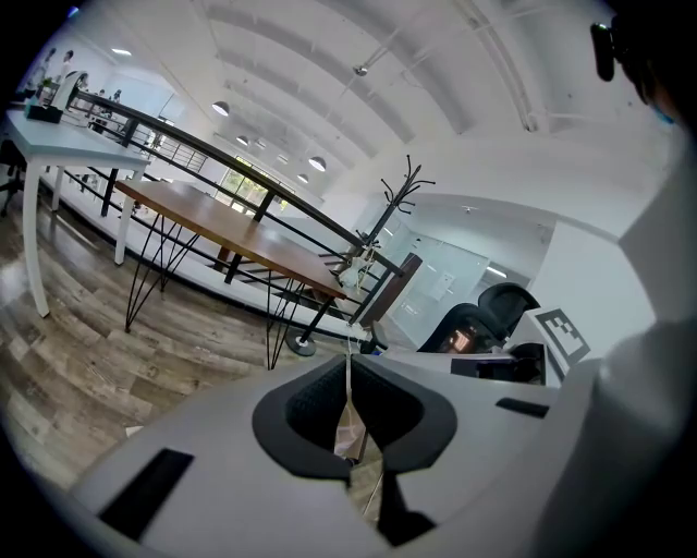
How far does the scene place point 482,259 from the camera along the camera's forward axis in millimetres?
2905

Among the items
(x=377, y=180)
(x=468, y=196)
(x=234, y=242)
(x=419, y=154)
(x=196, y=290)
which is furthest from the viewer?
(x=377, y=180)

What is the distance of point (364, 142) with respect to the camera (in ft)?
12.360

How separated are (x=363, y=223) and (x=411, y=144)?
2.246m

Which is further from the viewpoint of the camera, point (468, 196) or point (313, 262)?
point (468, 196)

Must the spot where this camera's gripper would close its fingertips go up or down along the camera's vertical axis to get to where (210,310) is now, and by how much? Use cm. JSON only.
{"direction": "down", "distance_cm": 18.2}

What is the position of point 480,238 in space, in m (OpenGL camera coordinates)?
(2.756, 0.830, -2.846)

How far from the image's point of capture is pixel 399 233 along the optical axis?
183.25 inches

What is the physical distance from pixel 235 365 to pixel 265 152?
23.387 feet

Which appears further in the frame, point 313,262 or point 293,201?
point 293,201

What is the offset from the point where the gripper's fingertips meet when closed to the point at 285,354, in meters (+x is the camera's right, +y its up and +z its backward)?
(-0.487, -0.535, -1.036)

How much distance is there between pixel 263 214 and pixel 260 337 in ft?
3.033

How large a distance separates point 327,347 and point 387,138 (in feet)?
15.259

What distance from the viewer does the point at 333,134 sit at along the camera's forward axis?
12.765ft

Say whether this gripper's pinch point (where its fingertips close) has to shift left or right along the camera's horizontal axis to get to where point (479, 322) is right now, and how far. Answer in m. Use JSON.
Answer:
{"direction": "right", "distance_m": 0.397}

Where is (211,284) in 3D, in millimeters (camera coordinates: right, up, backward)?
(-1070, -56, -1072)

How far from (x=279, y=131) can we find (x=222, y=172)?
281.7cm

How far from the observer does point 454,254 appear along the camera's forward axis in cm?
345.7

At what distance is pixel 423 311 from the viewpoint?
3587 millimetres

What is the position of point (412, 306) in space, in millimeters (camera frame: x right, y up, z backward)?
(1561, -712, -3859)

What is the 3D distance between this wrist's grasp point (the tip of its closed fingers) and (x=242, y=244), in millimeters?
545

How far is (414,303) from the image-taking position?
3.851 metres

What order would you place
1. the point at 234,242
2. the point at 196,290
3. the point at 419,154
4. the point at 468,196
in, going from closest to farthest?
the point at 234,242 < the point at 196,290 < the point at 468,196 < the point at 419,154

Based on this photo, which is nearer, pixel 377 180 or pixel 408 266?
pixel 408 266

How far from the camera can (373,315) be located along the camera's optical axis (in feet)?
6.925

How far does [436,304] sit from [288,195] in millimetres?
3523

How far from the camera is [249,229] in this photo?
2.257 feet
